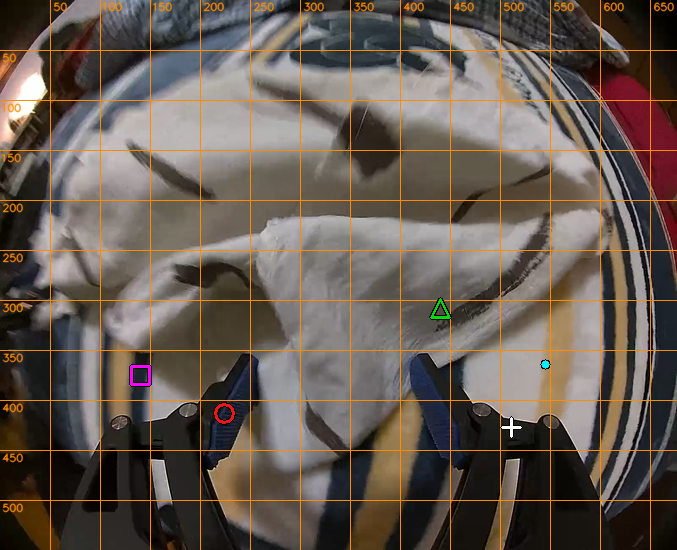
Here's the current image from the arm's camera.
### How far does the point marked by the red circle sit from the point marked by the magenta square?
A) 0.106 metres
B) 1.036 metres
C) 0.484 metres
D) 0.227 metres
A

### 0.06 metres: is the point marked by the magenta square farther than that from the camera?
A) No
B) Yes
B

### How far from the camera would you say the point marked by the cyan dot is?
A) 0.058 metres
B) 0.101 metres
B

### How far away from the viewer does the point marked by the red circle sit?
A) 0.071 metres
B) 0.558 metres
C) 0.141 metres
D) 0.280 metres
A

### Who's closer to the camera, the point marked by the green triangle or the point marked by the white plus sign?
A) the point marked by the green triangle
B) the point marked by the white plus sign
B

